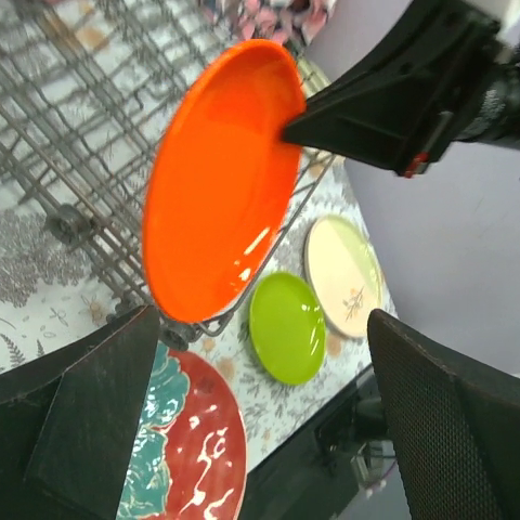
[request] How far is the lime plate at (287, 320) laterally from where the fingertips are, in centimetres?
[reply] 3.3 to the right
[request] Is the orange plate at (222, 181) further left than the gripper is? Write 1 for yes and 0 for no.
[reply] 1
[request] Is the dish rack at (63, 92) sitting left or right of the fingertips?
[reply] left
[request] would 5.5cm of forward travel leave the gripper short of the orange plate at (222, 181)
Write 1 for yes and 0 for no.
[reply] 1
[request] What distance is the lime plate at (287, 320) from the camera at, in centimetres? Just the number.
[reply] 58.3
